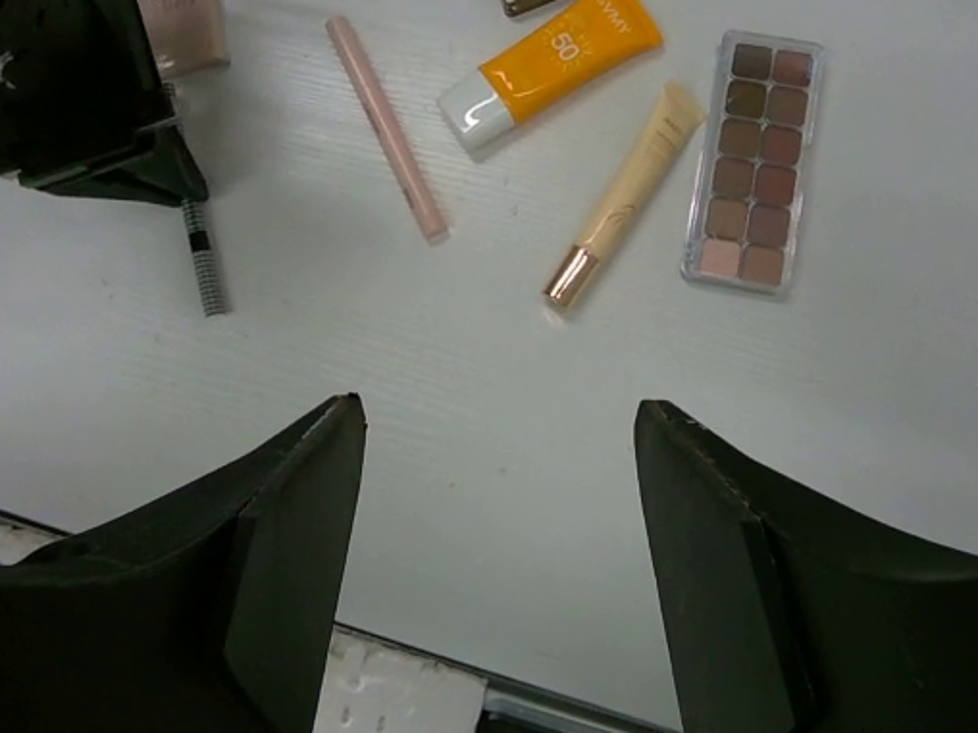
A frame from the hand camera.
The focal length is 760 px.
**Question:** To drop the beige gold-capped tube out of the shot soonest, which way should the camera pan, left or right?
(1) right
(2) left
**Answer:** (2)

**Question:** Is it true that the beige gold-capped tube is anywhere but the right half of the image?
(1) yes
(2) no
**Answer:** (2)

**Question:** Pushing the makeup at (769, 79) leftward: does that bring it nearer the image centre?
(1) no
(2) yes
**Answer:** (2)

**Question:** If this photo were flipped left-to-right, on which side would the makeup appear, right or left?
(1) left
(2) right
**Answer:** (1)

